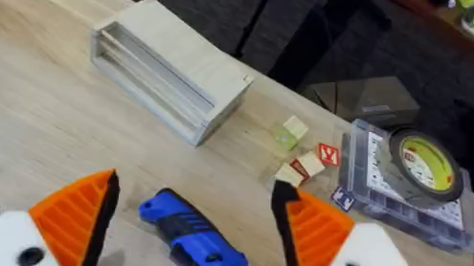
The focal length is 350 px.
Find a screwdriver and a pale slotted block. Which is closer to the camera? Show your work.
Screwdriver: pixel (207, 261), depth ≈ 32.5 cm
Pale slotted block: pixel (169, 69), depth ≈ 43.1 cm
Comparison: 32.5 < 43.1
Answer: screwdriver
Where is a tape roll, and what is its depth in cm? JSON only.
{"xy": [414, 170], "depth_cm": 48.0}
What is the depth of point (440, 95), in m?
2.28
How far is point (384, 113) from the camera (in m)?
1.83
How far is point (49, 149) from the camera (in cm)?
38.4
